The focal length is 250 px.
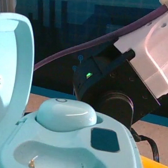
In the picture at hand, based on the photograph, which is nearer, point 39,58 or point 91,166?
point 91,166

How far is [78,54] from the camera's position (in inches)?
30.90

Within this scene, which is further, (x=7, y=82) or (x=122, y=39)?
(x=122, y=39)

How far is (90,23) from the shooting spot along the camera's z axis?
73.2 centimetres

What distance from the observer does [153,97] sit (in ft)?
0.721

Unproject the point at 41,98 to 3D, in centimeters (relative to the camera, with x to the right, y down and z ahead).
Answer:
(-13.7, 4.7, 79.0)

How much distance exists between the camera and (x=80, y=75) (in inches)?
9.69

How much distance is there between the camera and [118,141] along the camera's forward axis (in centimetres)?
7.5

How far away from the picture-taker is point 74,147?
68 mm

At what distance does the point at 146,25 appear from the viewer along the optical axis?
0.762 feet

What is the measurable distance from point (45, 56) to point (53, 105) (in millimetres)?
767

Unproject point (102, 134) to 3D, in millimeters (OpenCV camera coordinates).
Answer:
(6, 16, 78)

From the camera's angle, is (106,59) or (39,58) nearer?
(106,59)

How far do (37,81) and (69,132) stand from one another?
2.715 feet

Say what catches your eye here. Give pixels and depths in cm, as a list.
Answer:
- seated earbud (65, 115): 8.1 cm

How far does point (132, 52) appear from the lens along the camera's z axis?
0.210 meters

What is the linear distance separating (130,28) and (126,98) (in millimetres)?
76

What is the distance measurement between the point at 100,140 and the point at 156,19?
18.4 cm
